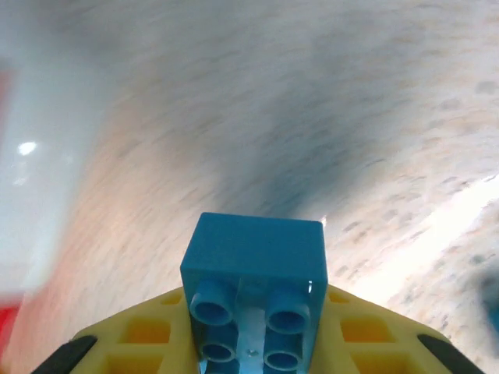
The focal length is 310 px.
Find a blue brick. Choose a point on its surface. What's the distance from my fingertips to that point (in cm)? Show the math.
Where the fingertips would meet: at (255, 303), depth ≈ 9.3 cm
Blue brick: at (253, 272), depth ≈ 6.4 cm
Ahead = object depth − fingertip depth = 6.4 − 9.3 = -2.9 cm
Right of the fingertips ≈ -0.1 cm
Down from the fingertips ≈ -1.7 cm
Distance = √(ahead² + right² + down²) = √((-2.9)² + (-0.1)² + (-1.7)²) = 3.4 cm
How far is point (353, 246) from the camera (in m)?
0.121
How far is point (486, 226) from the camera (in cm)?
10.3
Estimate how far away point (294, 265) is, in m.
0.065
